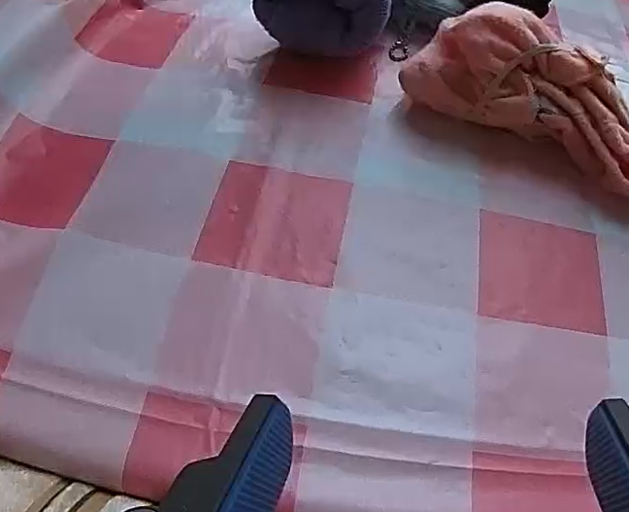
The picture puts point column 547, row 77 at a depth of 25.9 centimeters.
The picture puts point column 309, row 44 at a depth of 28.6 centimeters.
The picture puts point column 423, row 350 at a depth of 21.0 centimeters.
